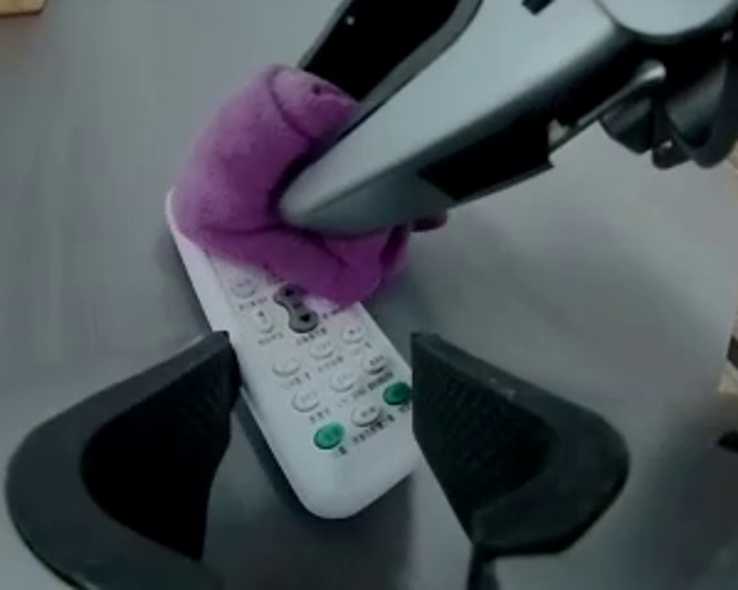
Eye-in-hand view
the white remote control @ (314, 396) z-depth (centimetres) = 10.9
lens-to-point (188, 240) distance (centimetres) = 11.7
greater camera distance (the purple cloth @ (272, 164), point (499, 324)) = point (499, 324)
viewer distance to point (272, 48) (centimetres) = 29.5
